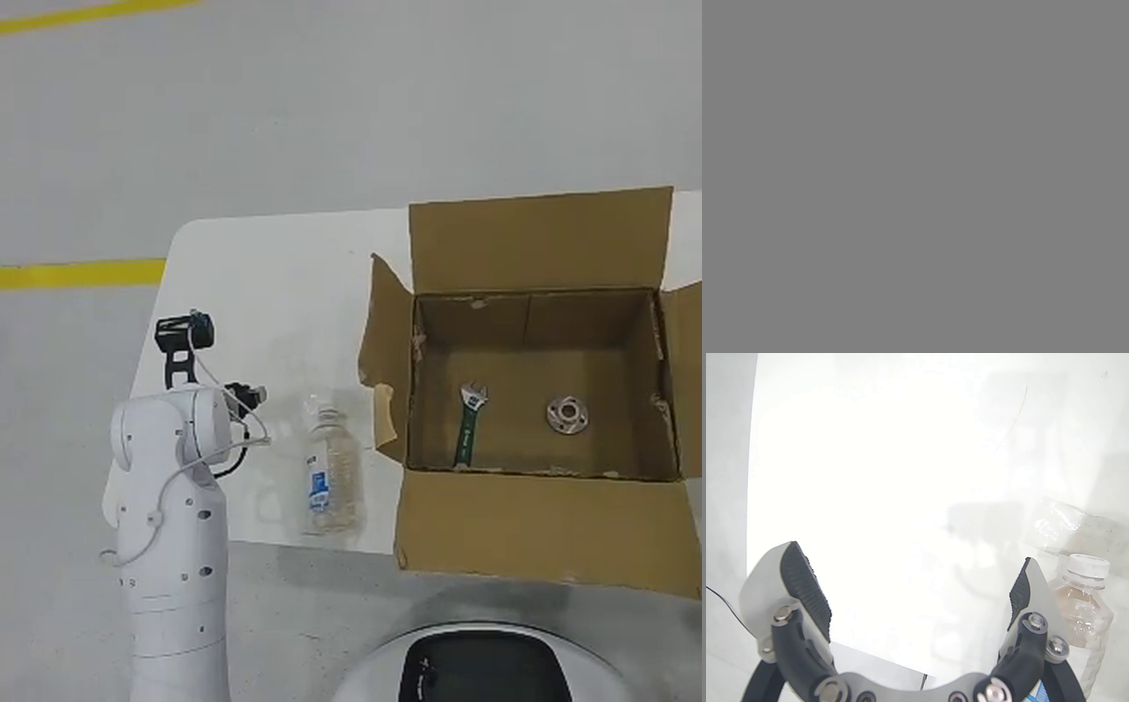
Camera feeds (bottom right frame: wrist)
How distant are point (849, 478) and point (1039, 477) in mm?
189

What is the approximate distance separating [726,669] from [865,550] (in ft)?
5.554

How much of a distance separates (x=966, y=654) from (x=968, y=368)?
11.74 inches

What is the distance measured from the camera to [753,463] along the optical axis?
0.256 metres

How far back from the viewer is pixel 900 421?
22.0cm

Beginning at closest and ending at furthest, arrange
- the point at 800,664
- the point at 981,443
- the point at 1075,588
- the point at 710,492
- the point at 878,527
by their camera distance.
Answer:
the point at 800,664 → the point at 1075,588 → the point at 981,443 → the point at 878,527 → the point at 710,492

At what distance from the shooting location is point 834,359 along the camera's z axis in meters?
0.222

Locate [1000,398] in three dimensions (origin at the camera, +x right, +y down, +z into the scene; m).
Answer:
(0.074, -0.115, 0.201)

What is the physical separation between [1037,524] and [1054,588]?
0.219ft

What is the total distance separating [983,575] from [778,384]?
0.992 ft

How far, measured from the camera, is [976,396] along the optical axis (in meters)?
0.205

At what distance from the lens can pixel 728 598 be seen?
1.083 m

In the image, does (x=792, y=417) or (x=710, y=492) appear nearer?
(x=792, y=417)

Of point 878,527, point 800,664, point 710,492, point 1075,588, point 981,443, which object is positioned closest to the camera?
point 800,664

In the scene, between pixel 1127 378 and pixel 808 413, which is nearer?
pixel 1127 378

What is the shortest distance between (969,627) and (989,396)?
235mm

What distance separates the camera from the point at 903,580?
24.4 cm

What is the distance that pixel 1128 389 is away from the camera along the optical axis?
180mm

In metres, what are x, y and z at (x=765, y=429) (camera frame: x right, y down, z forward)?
(-0.173, -0.111, 0.247)

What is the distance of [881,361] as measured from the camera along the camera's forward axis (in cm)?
21.5

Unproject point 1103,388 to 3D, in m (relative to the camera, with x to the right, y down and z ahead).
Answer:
(0.159, -0.120, 0.184)

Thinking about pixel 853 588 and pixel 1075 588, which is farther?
pixel 853 588

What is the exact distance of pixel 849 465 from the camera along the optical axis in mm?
236
